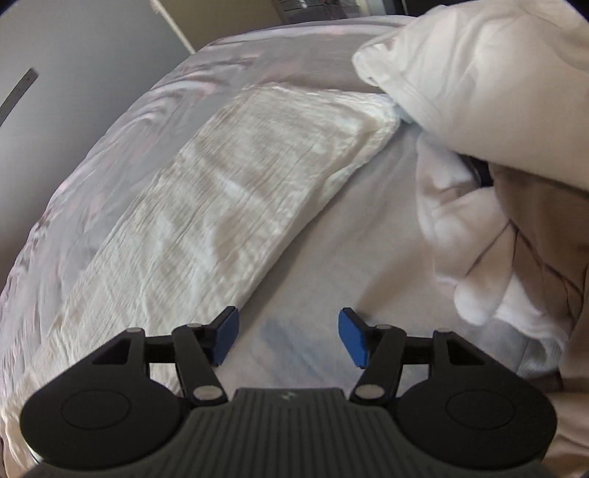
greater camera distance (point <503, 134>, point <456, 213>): point <456, 213>
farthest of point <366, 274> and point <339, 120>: point <339, 120>
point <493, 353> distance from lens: 12.2 centimetres
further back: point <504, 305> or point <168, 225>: point <168, 225>
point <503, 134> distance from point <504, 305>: 8.8 centimetres
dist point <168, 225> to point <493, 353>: 31.5 centimetres
